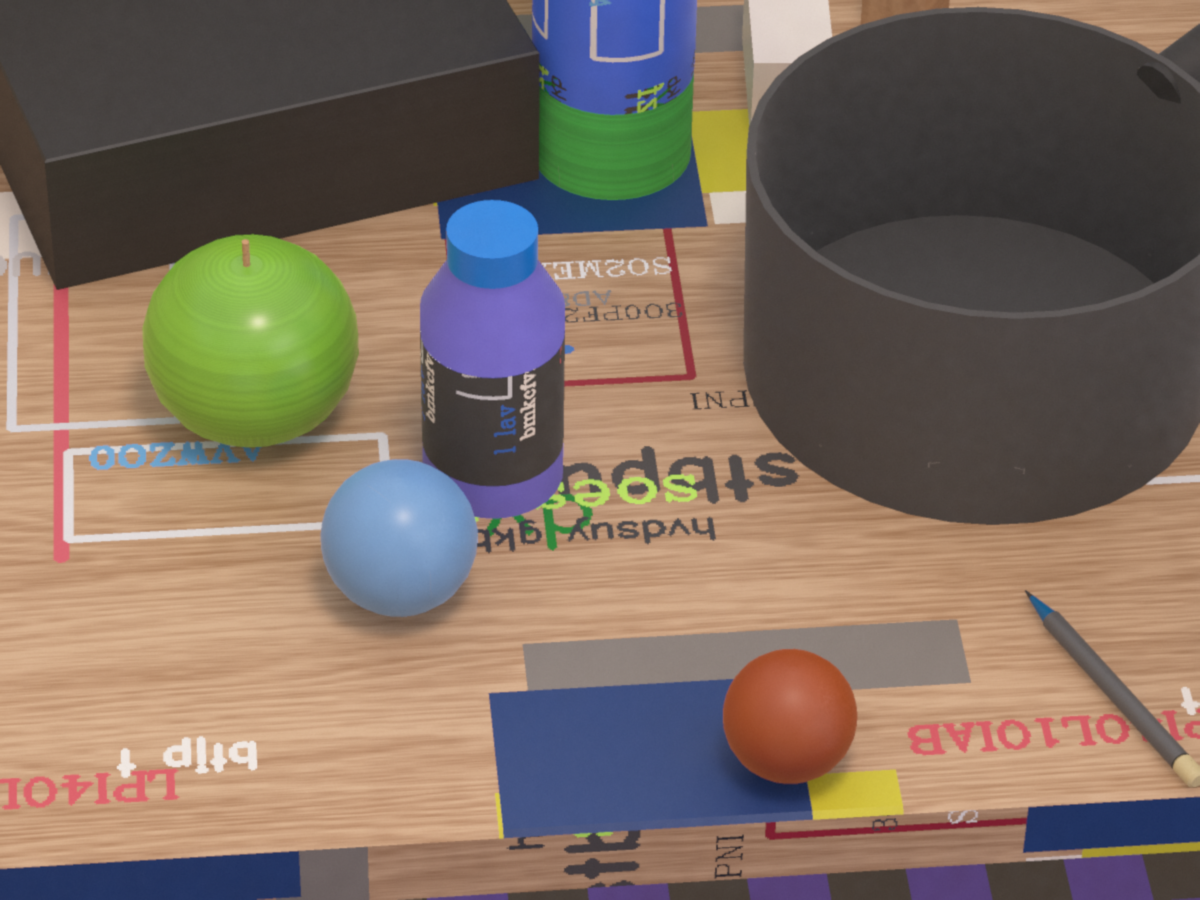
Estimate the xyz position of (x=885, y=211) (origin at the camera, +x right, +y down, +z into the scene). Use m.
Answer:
(0.105, -0.087, 1.551)

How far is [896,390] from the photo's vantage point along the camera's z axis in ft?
4.625

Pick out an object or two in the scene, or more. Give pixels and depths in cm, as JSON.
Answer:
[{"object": "bottle", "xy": [494, 363], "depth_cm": 139.4}, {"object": "ball", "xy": [790, 716], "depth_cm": 132.3}]

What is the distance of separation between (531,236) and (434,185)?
0.597 ft

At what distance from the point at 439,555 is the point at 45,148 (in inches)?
9.12

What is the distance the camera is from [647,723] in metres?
1.371

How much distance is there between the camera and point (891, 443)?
1427 mm

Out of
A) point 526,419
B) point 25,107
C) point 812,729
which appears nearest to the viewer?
point 812,729

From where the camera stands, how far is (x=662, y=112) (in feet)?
5.082

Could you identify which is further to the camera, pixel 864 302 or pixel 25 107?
pixel 25 107

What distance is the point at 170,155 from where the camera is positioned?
59.22 inches

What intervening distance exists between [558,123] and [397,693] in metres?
0.270

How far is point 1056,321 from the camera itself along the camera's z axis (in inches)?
54.29

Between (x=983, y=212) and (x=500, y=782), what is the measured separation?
0.332 metres

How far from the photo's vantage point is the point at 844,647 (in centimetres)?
139.8

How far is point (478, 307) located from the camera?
138.7 centimetres

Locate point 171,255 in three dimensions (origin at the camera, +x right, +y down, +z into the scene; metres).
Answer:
(-0.155, -0.071, 1.534)

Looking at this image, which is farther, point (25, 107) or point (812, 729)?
point (25, 107)
